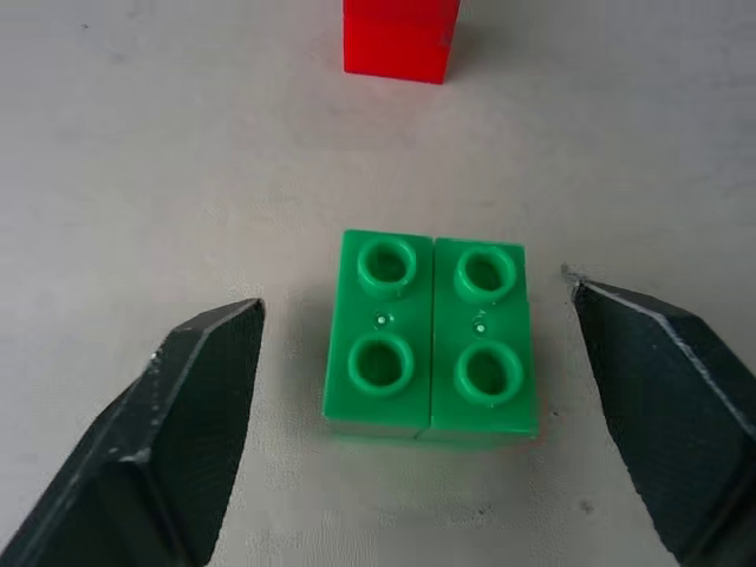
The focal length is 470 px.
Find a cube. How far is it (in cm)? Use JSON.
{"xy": [376, 395], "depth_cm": 7.6}
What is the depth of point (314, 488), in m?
0.095
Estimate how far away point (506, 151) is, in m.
0.130
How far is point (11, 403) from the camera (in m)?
0.099
